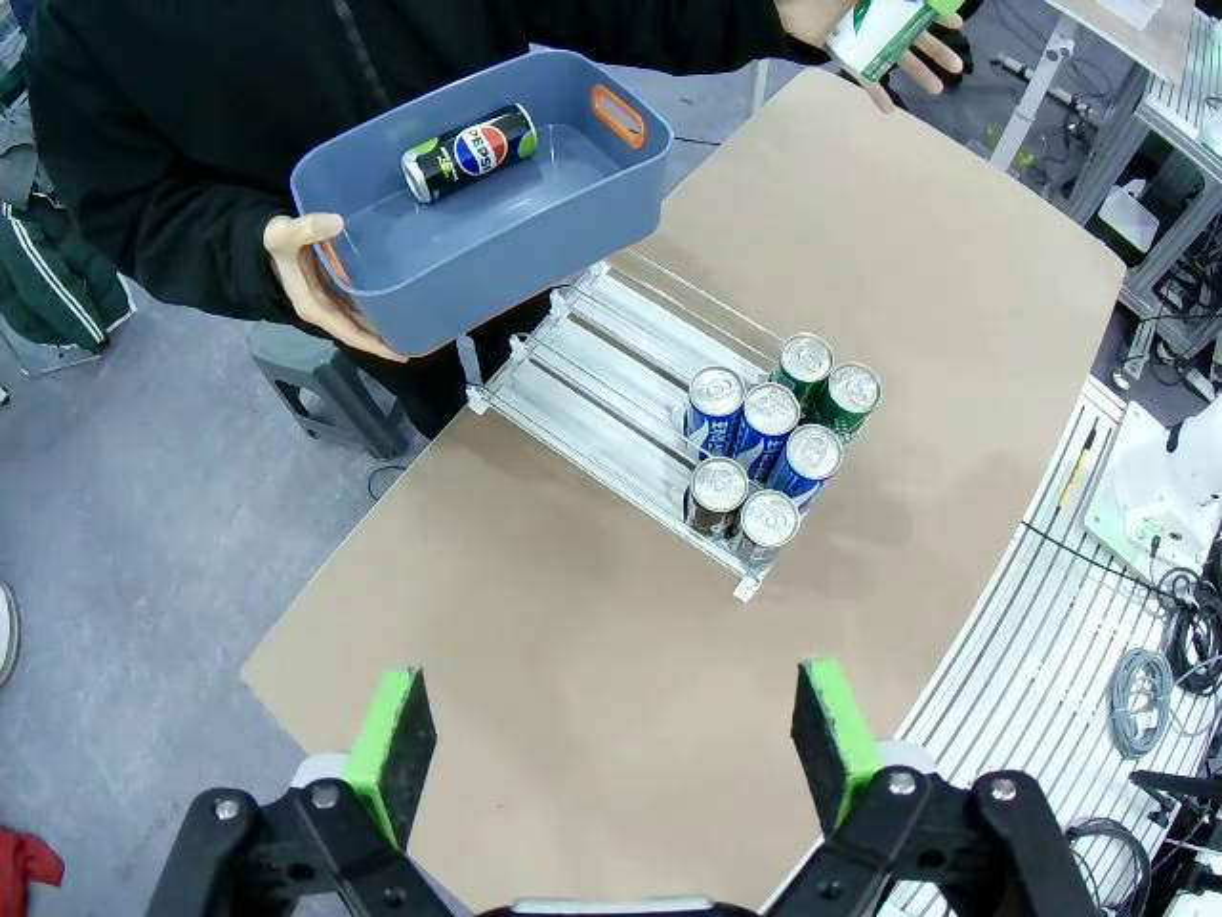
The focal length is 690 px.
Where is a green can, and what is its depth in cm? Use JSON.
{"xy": [846, 402], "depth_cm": 60.3}
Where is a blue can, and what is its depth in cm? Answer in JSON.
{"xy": [770, 405], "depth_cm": 60.5}
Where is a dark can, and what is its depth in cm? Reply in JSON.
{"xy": [461, 157], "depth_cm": 54.2}
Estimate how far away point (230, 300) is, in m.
0.54
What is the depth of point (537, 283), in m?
0.54
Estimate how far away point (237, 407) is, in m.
1.80
